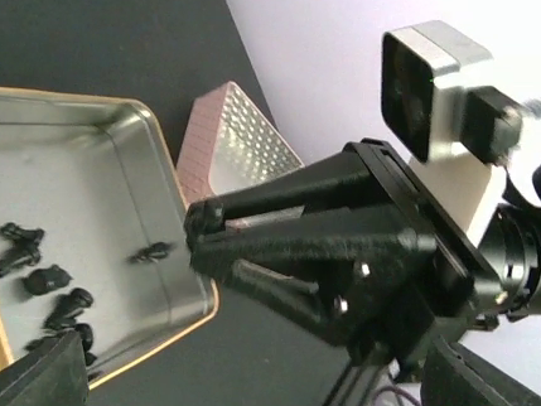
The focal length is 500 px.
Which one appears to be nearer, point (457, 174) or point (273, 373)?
point (457, 174)

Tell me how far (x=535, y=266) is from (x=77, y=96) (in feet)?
0.96

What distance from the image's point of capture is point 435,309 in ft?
0.61

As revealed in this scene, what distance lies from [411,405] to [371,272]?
0.71 meters

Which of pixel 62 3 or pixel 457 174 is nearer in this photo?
pixel 457 174

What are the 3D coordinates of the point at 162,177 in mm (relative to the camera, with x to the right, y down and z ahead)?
(-90, -21, 405)

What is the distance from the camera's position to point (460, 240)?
19.0 cm

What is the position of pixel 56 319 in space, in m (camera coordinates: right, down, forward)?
(-0.139, 0.076, 0.315)

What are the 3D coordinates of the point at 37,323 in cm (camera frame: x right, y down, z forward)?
(-15.0, 7.7, 31.2)

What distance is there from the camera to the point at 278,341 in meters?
0.56

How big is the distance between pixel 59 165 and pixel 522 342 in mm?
665

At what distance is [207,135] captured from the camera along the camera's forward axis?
0.50 meters

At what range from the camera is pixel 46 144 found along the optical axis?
36.4 cm

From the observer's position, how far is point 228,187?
0.58 m

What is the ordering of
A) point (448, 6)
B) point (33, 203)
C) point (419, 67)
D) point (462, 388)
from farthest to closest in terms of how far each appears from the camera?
1. point (448, 6)
2. point (33, 203)
3. point (419, 67)
4. point (462, 388)

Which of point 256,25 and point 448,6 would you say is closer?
point 448,6

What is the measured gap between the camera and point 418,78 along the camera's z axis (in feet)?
0.58

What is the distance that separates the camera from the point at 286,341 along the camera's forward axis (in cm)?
57.4

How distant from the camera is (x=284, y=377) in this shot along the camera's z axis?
543 mm

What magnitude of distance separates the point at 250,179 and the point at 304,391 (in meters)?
0.26

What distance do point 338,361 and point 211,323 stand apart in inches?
10.58

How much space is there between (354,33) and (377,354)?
0.62 m

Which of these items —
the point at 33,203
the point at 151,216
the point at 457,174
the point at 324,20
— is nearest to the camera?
the point at 457,174
